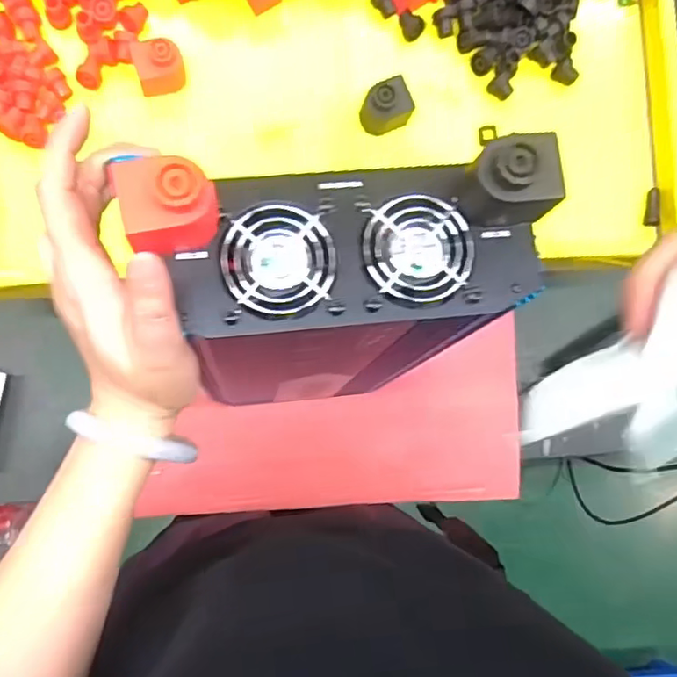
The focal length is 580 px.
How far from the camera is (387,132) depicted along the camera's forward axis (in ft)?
1.771

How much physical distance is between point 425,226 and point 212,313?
0.367 feet

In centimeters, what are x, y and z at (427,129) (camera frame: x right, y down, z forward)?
(7.6, -17.7, 54.1)

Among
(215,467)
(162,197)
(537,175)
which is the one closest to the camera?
(162,197)

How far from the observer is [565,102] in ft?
1.851

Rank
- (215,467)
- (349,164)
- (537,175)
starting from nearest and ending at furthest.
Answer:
1. (537,175)
2. (349,164)
3. (215,467)

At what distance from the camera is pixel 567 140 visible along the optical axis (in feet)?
1.821

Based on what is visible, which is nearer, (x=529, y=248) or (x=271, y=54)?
(x=529, y=248)

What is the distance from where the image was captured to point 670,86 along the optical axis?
56.0 cm

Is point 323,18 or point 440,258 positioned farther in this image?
point 323,18

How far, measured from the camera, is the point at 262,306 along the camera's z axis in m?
0.278

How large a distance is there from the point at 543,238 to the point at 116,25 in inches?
16.36

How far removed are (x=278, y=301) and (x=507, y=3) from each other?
1.369 ft

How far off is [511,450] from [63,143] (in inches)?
20.55

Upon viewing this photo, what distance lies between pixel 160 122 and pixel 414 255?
340mm

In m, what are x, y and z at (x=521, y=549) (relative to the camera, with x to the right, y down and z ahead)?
(0.431, 0.504, 1.334)

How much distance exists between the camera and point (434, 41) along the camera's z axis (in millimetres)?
560

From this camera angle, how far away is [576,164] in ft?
1.822

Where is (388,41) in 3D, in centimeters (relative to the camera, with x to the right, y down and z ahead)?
(4.3, -25.7, 56.0)

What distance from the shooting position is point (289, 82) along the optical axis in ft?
1.877

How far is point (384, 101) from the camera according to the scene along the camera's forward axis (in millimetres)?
511

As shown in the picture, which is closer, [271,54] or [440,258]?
[440,258]

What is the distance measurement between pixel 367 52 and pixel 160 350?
0.416 metres
